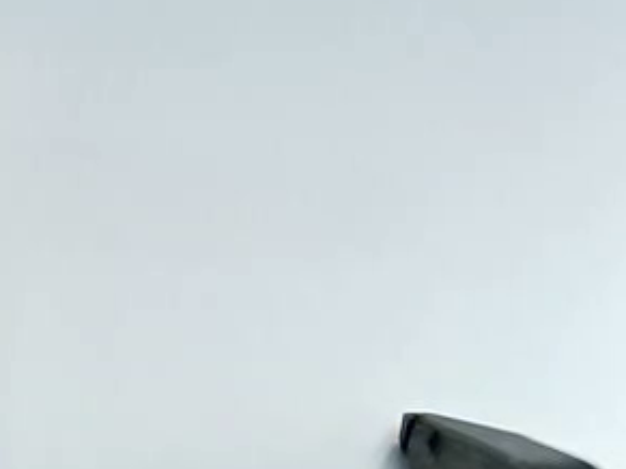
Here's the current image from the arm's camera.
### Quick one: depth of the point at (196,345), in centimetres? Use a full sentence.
The point at (196,345) sits 11.3 cm from the camera.

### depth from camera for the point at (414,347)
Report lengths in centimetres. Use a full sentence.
The distance between the lens and the point at (414,347) is 11.6 cm.

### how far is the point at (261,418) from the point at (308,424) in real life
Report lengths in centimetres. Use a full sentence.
The estimated distance from the point at (261,418) to the point at (308,424) is 0.8 cm.

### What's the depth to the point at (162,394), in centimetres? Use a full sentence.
The point at (162,394) lies at roughly 10.6 cm from the camera.

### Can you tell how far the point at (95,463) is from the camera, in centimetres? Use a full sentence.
The range from the camera to the point at (95,463) is 9.6 cm.

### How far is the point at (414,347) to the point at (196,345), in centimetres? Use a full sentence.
A straight line from the point at (414,347) to the point at (196,345) would be 3.8 cm long.

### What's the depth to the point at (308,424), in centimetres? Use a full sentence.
The image puts the point at (308,424) at a depth of 10.4 cm.

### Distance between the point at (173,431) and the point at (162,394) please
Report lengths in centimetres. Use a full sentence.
Taking depth into account, the point at (173,431) and the point at (162,394) are 0.7 cm apart.

